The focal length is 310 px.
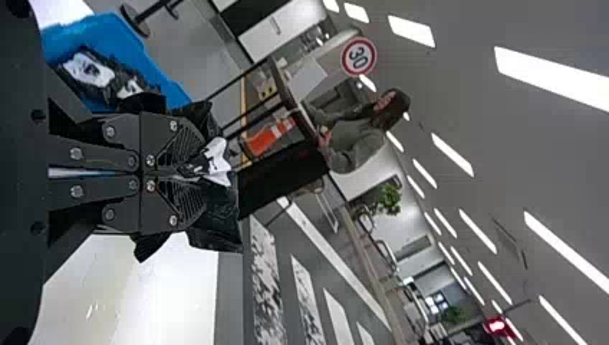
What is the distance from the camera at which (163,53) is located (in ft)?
10.354

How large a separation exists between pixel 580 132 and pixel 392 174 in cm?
532.5

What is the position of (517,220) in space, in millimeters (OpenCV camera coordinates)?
(2779, 657, 4115)

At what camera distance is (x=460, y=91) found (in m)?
3.783

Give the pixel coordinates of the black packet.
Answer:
(219, 216)

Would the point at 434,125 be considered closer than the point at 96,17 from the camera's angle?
No

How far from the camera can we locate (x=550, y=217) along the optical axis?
3.419 metres

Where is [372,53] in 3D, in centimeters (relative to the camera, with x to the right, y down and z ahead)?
(75.2, -138.3, 366.3)

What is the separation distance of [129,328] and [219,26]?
7.199 meters

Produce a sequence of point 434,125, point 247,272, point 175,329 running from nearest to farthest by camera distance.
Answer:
point 175,329 < point 247,272 < point 434,125

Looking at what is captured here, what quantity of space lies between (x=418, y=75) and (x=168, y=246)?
4.789 meters

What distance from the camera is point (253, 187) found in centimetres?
203.1

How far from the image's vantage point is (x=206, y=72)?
4.229 m

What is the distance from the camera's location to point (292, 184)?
2.029 metres

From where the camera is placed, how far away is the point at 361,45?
142.99 inches

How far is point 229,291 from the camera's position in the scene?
190.8 centimetres

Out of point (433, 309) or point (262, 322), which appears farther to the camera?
point (433, 309)

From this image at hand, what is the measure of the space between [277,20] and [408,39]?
144.91 inches
